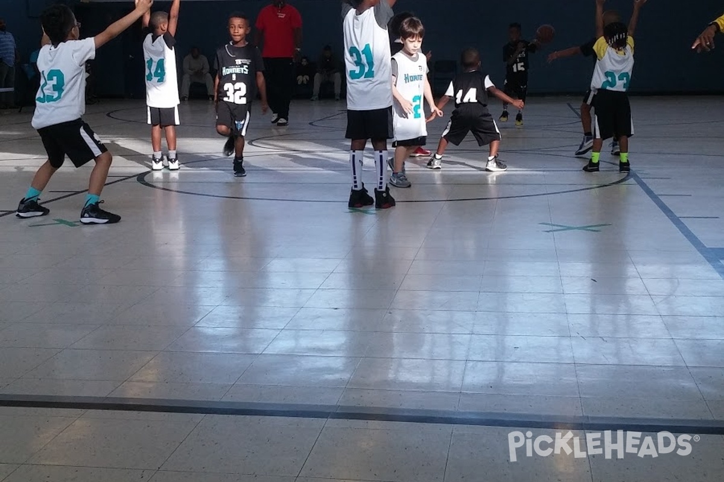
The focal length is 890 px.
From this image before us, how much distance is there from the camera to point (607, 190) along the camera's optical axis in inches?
299

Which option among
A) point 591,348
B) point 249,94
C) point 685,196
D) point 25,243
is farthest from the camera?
point 249,94

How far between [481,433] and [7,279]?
10.5 feet

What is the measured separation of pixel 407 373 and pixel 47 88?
4.20 metres

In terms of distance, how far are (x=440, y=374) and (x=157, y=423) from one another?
106 cm

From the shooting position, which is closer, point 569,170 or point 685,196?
point 685,196

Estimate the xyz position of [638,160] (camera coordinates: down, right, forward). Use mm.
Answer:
(-866, 2973, 9516)

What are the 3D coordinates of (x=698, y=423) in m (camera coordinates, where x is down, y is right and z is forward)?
(0.59, 1.09, 2.86)

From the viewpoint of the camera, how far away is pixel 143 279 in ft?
16.0

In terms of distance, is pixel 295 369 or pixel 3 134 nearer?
pixel 295 369

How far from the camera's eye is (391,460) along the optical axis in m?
2.64

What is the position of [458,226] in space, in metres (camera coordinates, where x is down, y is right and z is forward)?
(-0.10, 0.67, 6.17)

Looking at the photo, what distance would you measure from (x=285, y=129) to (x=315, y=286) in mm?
9793

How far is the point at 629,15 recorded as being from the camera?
22.5 m

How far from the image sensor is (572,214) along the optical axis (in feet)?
21.4

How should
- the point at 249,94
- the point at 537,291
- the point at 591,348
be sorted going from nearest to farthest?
the point at 591,348, the point at 537,291, the point at 249,94

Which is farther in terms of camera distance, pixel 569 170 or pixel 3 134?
pixel 3 134

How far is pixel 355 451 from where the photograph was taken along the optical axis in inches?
106

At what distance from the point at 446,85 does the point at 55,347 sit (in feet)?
64.6

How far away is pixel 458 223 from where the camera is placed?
20.6 ft

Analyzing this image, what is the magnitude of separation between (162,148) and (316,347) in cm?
805

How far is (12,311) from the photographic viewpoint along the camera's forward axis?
14.1 feet

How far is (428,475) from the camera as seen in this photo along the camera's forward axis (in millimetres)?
2549
